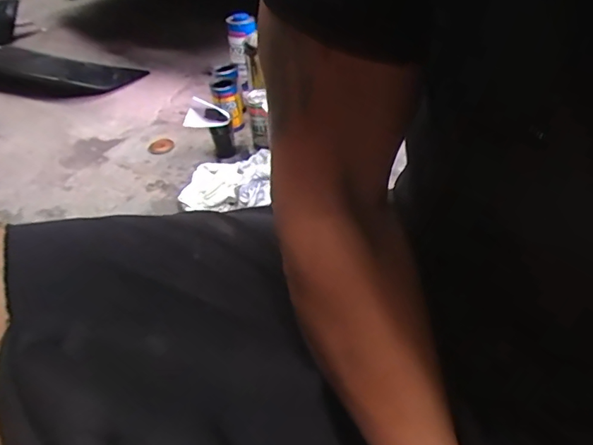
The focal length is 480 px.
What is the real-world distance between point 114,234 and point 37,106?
4.260ft

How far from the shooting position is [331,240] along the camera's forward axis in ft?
0.897

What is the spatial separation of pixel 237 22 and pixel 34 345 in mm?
1257

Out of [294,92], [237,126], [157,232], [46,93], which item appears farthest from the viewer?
[46,93]

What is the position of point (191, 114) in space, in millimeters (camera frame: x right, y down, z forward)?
(-243, -250, 1108)

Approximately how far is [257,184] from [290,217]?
2.370ft

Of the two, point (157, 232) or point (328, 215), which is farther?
point (157, 232)

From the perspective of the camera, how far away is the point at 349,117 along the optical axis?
246mm

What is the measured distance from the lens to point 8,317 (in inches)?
9.21

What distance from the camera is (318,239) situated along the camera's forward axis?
0.895 ft

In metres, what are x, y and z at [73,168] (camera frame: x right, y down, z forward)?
(-0.571, -0.138, 1.223)

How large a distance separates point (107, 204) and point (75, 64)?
2.218ft

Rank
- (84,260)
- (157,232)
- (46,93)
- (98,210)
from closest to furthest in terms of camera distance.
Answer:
(84,260)
(157,232)
(98,210)
(46,93)

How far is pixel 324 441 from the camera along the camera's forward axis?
0.319 meters

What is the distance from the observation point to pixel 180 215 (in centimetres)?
33.9

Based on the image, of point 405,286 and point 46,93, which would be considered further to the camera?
point 46,93

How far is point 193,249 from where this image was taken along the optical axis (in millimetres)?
297

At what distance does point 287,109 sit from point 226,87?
1011 mm

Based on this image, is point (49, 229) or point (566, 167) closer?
point (49, 229)

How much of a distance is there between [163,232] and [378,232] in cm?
13.7

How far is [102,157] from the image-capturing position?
1.229 m

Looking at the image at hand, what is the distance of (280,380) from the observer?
0.298m

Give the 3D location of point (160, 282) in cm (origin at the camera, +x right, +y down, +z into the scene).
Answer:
(-7.9, 3.5, 27.8)
